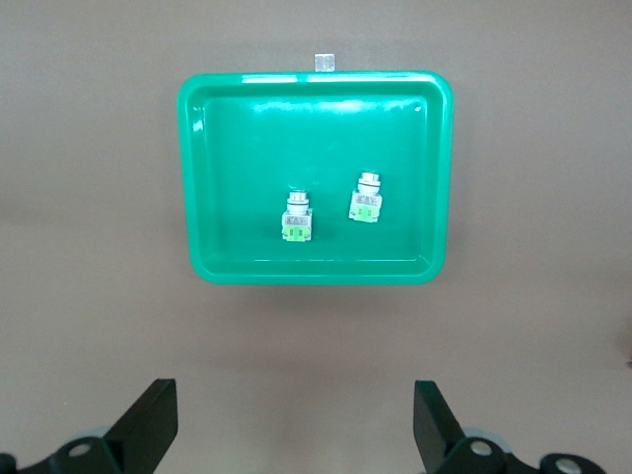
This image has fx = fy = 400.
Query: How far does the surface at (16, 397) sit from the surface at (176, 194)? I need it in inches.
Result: Roughly 16.7in in a straight line.
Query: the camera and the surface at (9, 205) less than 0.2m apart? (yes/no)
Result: no
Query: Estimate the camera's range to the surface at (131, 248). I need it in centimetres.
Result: 56.4cm.
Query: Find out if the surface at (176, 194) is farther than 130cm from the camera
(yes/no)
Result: no
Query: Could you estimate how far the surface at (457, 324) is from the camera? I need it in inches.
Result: Around 22.3in.
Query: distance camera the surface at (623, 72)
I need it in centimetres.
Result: That's 48.0cm.
